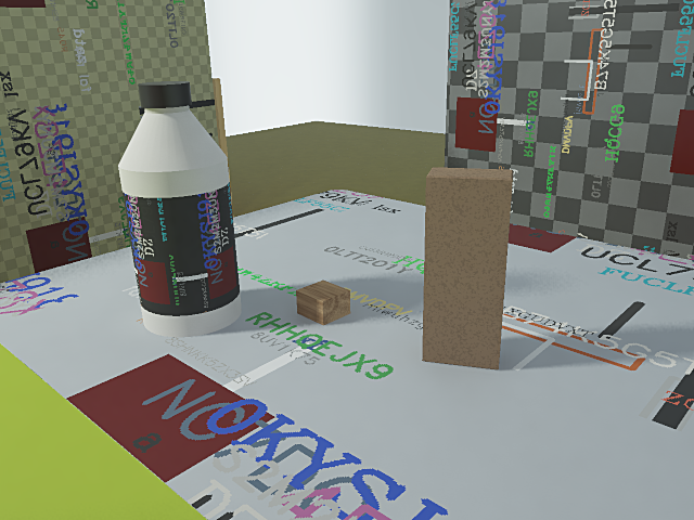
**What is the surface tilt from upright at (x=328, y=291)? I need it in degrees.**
89 deg

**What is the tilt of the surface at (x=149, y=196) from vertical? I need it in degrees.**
1 deg

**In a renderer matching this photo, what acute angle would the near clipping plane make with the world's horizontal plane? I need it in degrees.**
69 deg

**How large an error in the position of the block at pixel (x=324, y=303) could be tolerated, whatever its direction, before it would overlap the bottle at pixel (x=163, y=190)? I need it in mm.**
39 millimetres

